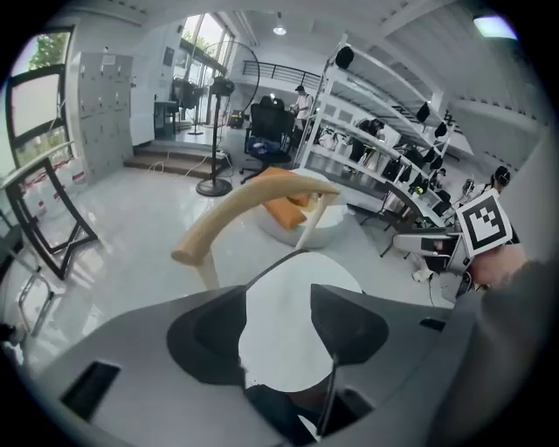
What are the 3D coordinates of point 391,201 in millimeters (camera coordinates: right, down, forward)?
(2507, -399, 2366)

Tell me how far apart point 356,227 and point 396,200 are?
182.3 centimetres

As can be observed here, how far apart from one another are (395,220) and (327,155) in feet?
3.696

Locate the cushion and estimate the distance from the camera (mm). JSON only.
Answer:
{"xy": [284, 212], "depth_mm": 915}

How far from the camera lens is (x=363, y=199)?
79.70 inches

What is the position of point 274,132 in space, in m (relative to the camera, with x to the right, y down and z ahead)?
(-0.035, -1.253, 1.706)

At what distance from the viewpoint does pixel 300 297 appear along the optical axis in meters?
0.338

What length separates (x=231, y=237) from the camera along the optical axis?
1013 millimetres

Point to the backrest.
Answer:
[230, 204]

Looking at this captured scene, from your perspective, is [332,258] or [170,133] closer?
[332,258]

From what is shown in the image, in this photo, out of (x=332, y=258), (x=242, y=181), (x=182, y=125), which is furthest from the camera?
(x=182, y=125)

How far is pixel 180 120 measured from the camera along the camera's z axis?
2709mm

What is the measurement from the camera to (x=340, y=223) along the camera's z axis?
3.414 ft

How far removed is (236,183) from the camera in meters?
1.673

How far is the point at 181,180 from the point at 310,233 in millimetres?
1769

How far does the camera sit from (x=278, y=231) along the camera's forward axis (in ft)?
3.364

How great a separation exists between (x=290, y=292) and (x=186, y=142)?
2.817m

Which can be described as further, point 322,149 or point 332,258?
point 322,149

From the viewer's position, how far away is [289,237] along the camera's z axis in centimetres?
100.2
